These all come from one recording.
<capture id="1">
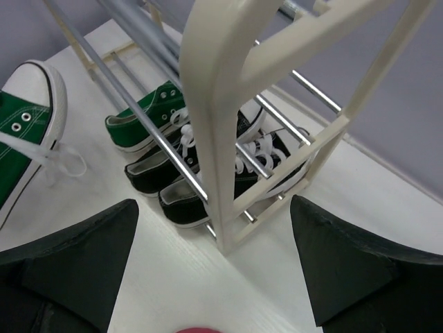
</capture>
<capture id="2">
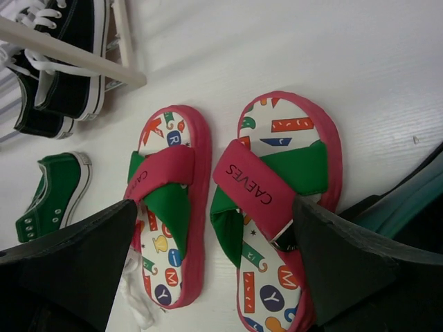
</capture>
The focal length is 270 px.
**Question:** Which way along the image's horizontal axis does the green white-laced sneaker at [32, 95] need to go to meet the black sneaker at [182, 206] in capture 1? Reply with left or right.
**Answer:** right

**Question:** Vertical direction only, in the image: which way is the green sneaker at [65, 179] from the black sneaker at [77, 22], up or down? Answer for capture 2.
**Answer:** down

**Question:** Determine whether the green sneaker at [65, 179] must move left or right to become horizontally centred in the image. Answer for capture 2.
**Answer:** right

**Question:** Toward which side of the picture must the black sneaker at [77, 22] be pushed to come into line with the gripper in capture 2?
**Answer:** right

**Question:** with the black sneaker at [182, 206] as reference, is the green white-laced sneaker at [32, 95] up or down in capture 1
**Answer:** up

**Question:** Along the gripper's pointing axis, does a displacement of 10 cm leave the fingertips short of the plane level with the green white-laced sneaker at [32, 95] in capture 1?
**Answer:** yep

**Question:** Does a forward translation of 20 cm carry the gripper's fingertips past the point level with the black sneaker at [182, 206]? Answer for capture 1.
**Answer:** yep

